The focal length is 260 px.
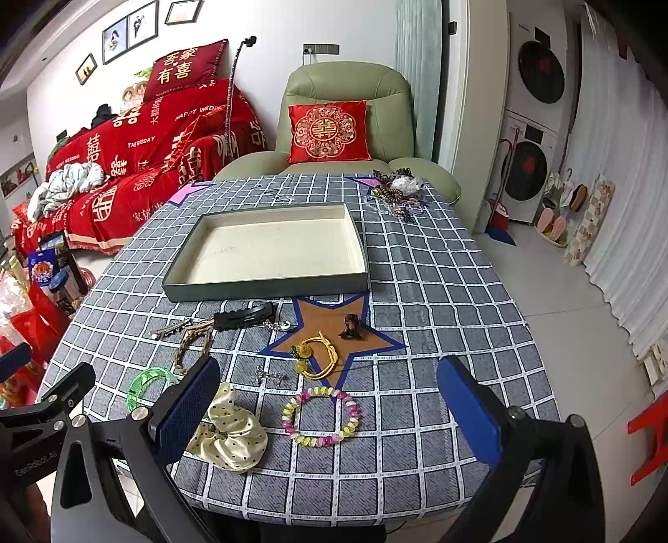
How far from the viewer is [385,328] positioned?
0.305m

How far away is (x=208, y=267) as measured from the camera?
387mm

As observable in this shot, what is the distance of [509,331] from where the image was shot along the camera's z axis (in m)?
0.288

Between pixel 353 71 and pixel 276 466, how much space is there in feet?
5.497

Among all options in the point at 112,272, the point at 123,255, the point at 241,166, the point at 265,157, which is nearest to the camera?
the point at 112,272

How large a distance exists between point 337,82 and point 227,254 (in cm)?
132.5

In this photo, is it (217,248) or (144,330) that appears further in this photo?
(217,248)

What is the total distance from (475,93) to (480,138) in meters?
0.257

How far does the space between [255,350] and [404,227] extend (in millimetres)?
357

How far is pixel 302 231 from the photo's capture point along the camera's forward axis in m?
0.459

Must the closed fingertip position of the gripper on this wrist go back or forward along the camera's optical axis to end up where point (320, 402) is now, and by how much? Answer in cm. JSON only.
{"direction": "forward", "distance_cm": 10.9}

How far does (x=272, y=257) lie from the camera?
0.400 m

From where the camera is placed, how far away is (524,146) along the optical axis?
120.7 cm

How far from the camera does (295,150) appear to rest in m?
1.148

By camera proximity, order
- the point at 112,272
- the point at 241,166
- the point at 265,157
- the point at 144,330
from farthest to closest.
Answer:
1. the point at 265,157
2. the point at 241,166
3. the point at 112,272
4. the point at 144,330

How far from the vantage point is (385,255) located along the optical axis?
0.412 metres

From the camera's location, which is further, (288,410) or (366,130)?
(366,130)

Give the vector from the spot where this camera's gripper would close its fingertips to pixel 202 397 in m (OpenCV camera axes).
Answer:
(-0.050, 0.008, -0.043)

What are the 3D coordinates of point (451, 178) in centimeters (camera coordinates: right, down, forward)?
(47.7, -41.3, 84.5)

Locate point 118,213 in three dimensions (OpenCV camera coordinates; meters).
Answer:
(-1.234, -0.425, 1.100)

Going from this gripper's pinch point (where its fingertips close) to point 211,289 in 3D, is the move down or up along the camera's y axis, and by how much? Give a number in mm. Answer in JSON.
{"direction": "up", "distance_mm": 31}

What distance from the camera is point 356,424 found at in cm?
21.7

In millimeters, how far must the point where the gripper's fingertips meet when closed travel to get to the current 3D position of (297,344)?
166

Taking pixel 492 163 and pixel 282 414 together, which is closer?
pixel 282 414

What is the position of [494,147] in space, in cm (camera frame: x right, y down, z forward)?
(93.2, -77.2, 105.4)

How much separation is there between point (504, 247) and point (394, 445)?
1.744 m

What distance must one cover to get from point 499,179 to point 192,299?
1797mm
